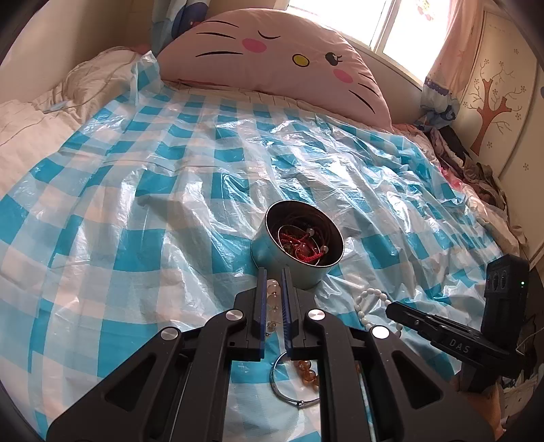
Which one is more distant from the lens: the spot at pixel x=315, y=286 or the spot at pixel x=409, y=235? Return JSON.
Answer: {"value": "spot at pixel x=409, y=235"}
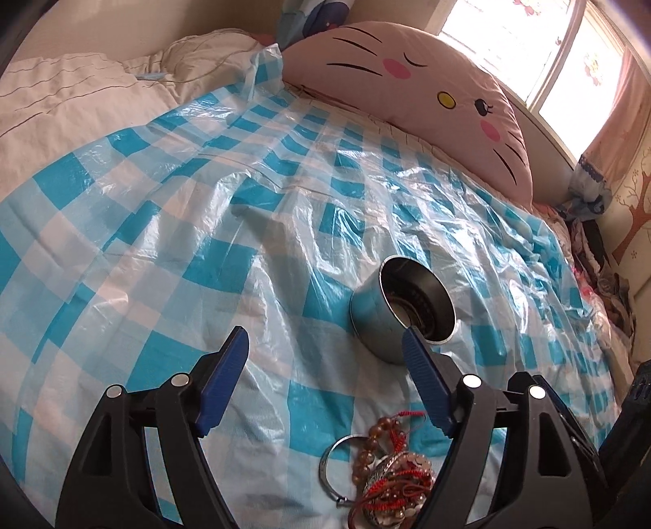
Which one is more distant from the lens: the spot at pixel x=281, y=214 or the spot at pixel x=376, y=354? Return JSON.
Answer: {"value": "spot at pixel x=281, y=214"}
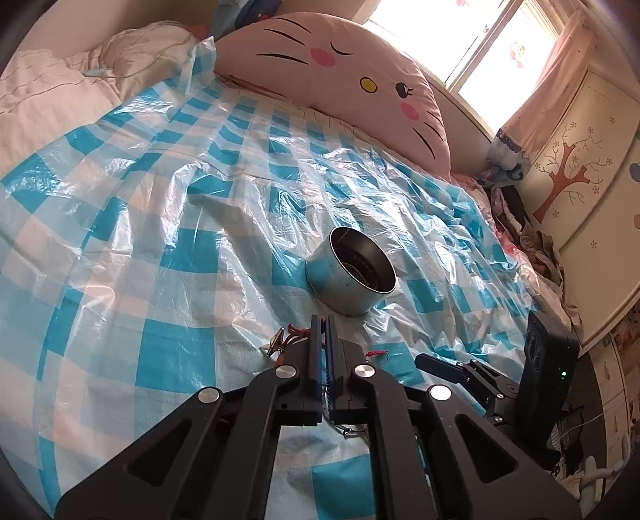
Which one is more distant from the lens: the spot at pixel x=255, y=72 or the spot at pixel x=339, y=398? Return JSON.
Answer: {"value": "spot at pixel x=255, y=72"}
